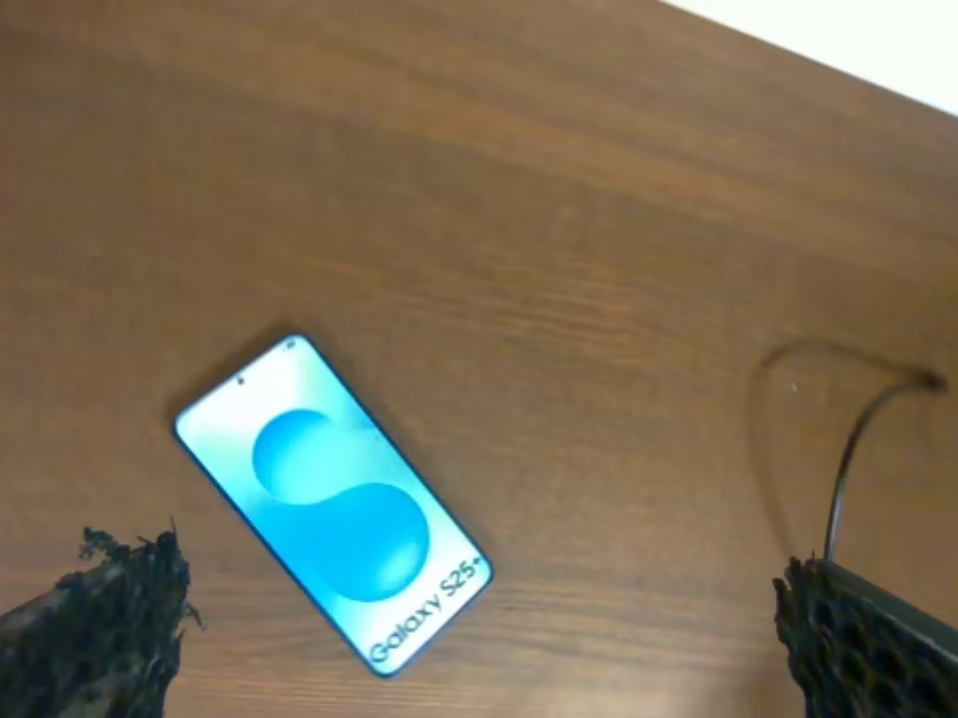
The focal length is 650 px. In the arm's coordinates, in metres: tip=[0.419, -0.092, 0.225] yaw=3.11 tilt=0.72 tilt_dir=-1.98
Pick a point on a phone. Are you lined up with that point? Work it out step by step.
Phone: pixel (284, 439)
Going straight down, the gripper lands at: (344, 523)
Gap right in the picture: about -0.030 m
Gap up in the picture: about 0.039 m
Picture right, in the arm's axes = (cos(yaw), sin(yaw)) = (cos(3.11), sin(3.11)) = (-1.000, 0.032)
Picture up, in the arm's axes = (-sin(yaw), cos(yaw)) = (-0.032, -1.000)
Move = gap right * picture right + gap up * picture up = -0.030 * (-1.000, 0.032) + 0.039 * (-0.032, -1.000) = (0.029, -0.040) m
Target = tip + move = (0.419, -0.092) + (0.029, -0.040) = (0.448, -0.132) m
Length of the move = sqrt(0.029^2 + (-0.040)^2) = 0.049 m
Lined up (within 0.02 m)? 0.049 >= 0.02, so no
